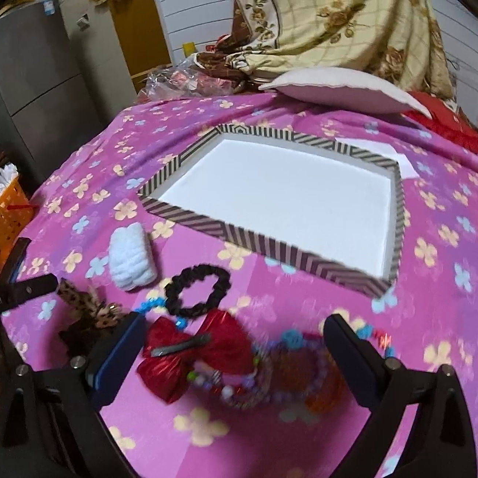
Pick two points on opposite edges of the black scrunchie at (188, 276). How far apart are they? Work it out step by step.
Physical size ≈ 6.7 cm
Opposite edges: (166, 300), (229, 282)
Size in the image = √((229 − 166)² + (300 − 282)²) = 66 px
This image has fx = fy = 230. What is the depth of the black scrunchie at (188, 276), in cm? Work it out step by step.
Depth = focal length × physical size ÷ size in the image = 230 × 6.7 ÷ 66 = 23.3 cm
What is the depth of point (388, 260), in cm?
20.5
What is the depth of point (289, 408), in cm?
15.2
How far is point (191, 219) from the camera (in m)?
0.261
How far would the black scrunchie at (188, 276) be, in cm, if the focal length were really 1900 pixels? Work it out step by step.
Depth = focal length × physical size ÷ size in the image = 1900 × 6.7 ÷ 66 = 192.9 cm
